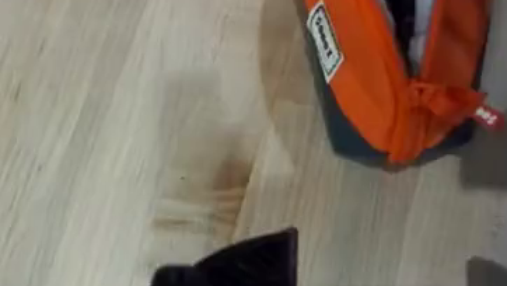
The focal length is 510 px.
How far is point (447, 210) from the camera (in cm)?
28.4
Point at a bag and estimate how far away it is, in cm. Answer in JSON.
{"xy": [376, 83], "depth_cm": 23.2}
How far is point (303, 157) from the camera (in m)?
0.292
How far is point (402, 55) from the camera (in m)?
0.219
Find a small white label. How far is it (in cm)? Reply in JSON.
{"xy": [320, 25], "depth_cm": 26.1}
